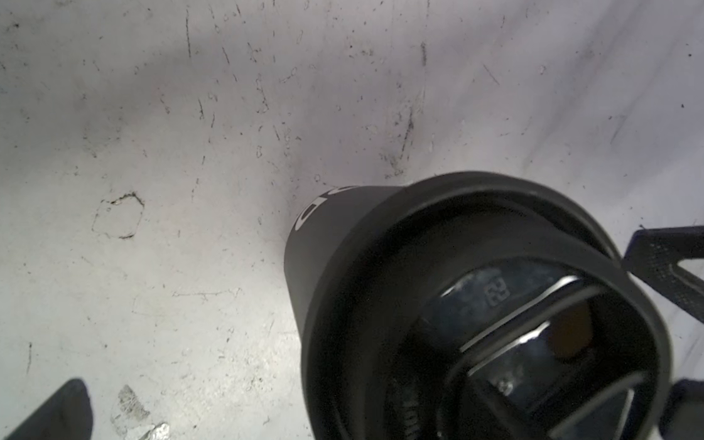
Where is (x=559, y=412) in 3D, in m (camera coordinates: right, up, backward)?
(0.044, -0.039, -0.109)

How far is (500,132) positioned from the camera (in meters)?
0.239

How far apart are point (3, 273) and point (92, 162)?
0.060 m

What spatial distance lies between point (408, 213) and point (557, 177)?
18.1cm

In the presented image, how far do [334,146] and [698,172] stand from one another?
221 millimetres

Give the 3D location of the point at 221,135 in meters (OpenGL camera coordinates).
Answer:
(-0.063, 0.037, -0.191)

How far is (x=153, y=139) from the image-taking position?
0.181 meters

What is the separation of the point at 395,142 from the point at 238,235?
9.1 centimetres

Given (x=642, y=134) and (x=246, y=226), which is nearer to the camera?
(x=246, y=226)

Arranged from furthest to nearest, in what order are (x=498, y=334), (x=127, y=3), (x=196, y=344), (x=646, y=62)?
(x=646, y=62), (x=196, y=344), (x=127, y=3), (x=498, y=334)

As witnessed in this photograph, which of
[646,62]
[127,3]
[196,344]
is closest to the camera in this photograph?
[127,3]

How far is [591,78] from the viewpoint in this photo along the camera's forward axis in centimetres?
25.2

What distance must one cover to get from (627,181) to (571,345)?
197 millimetres

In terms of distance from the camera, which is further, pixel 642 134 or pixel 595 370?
pixel 642 134

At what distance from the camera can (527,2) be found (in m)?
0.232

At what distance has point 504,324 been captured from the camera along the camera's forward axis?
10.0 cm

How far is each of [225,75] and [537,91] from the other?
167mm

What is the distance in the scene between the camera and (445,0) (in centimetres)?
21.7

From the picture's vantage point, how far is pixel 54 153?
169 millimetres

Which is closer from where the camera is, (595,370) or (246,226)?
(595,370)

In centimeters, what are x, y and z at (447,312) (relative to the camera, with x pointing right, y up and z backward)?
(1.9, -1.7, -9.6)

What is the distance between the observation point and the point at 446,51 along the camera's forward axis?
22.1 centimetres

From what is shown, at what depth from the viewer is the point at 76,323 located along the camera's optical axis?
184mm
